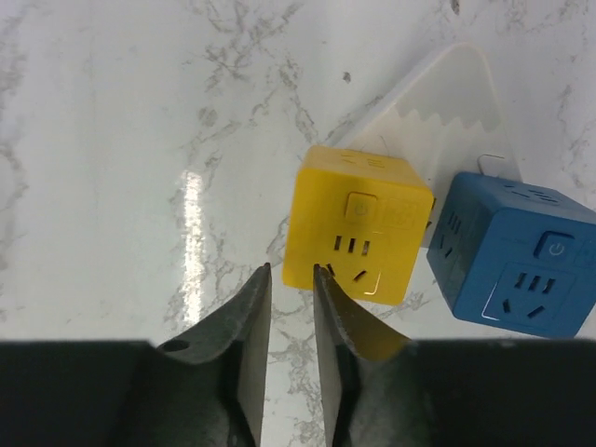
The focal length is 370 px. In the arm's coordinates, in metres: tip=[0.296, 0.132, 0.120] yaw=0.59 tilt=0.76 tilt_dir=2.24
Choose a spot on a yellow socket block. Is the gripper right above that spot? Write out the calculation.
Yellow socket block: at (360, 205)
Going straight down, the gripper lands at: (294, 265)
Offset right in the picture ≈ 0.028 m
Offset up in the picture ≈ 0.028 m
Picture right, in the arm's axes = (cos(yaw), sin(yaw)) = (cos(0.59), sin(0.59)) = (0.831, 0.556)
Picture up, in the arm's axes = (-sin(yaw), cos(yaw)) = (-0.556, 0.831)
Move = offset right × picture right + offset up × picture up = 0.028 × (0.831, 0.556) + 0.028 × (-0.556, 0.831) = (0.008, 0.039) m
Goal = tip + move = (0.296, 0.132) + (0.008, 0.039) = (0.304, 0.171) m
Distance to move = √(0.008² + 0.039²) = 0.040 m
Lined up (within 0.02 m)? 0.040 ≥ 0.02, so no
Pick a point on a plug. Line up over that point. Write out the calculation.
Plug: at (512, 253)
Going straight down, the gripper lands at: (294, 265)
Offset right in the picture ≈ 0.095 m
Offset up in the picture ≈ 0.006 m
Picture right, in the arm's axes = (cos(yaw), sin(yaw)) = (cos(0.59), sin(0.59)) = (0.831, 0.556)
Picture up, in the arm's axes = (-sin(yaw), cos(yaw)) = (-0.556, 0.831)
Move = offset right × picture right + offset up × picture up = 0.095 × (0.831, 0.556) + 0.006 × (-0.556, 0.831) = (0.076, 0.058) m
Goal = tip + move = (0.296, 0.132) + (0.076, 0.058) = (0.372, 0.190) m
Distance to move = √(0.076² + 0.058²) = 0.096 m
Already lined up (within 0.02 m)? 0.096 ≥ 0.02, so no
